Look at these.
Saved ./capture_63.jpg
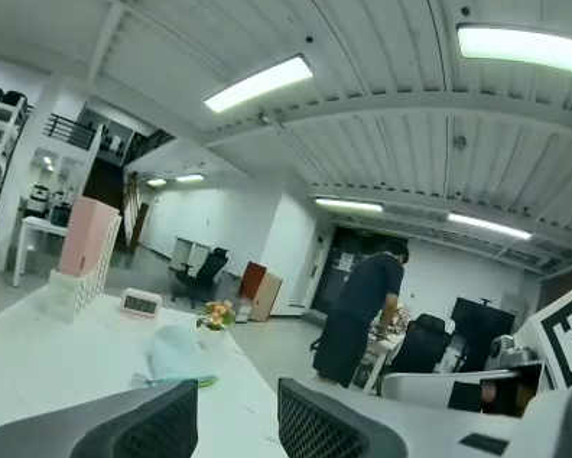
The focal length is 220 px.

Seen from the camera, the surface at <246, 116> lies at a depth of 2.9 meters.
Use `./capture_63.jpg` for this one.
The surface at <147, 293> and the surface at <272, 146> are 3.2 meters apart.
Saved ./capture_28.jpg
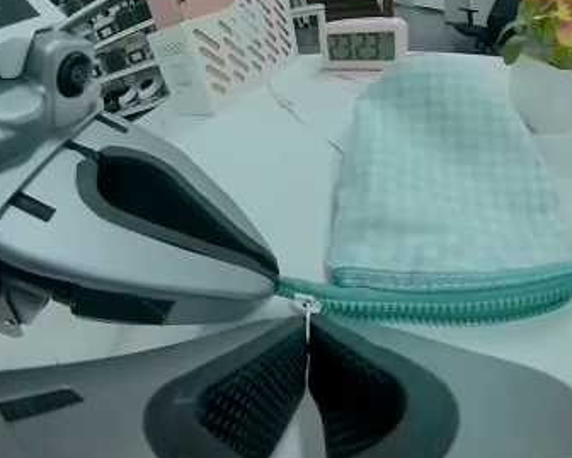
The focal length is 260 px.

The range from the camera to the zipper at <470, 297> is 0.1 meters.
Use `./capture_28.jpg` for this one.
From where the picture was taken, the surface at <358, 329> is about 0.1 meters away.
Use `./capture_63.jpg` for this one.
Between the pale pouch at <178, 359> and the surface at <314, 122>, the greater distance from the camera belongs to the surface at <314, 122>.
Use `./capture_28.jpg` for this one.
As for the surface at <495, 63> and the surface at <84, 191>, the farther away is the surface at <495, 63>.
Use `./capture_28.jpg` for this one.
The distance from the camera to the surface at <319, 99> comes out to 0.3 meters.
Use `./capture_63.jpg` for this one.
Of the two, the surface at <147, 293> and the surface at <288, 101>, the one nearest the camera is the surface at <147, 293>.
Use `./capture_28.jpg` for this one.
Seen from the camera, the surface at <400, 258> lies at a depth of 0.1 meters.
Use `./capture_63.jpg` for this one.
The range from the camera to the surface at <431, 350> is 1.9 meters.
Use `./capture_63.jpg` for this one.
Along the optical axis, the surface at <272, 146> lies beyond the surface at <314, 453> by 3.4 meters.
